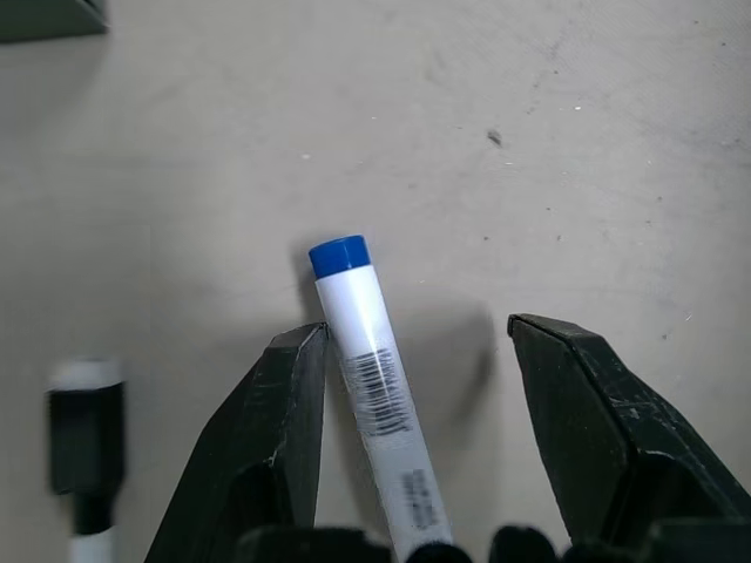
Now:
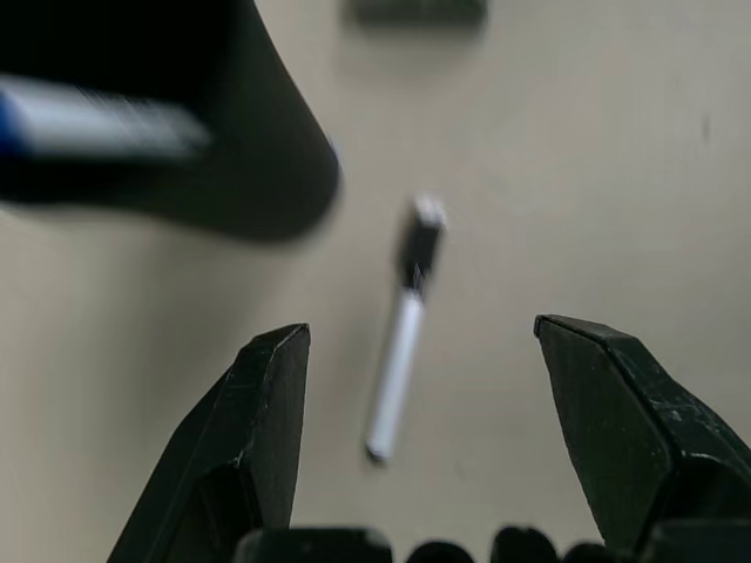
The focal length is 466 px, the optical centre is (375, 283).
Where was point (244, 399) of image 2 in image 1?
on the gripper
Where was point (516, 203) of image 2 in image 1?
hidden
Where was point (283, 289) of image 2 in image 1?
out of view
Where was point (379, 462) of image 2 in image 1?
out of view
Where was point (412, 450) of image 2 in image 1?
out of view
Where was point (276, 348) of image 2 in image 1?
on the gripper
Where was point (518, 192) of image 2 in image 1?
hidden
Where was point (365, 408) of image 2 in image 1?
out of view
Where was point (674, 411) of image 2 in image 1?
on the gripper
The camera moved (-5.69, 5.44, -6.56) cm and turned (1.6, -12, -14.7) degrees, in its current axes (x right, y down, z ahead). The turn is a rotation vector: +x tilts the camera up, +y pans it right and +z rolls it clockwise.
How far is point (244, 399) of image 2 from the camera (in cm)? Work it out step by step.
Match in image 1: it moves with the camera, so can't triangulate
Depth by eye ~ 6.9 cm
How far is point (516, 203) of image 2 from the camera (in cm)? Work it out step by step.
Match in image 1: hidden, so can't triangulate
Depth by eye ~ 18.6 cm
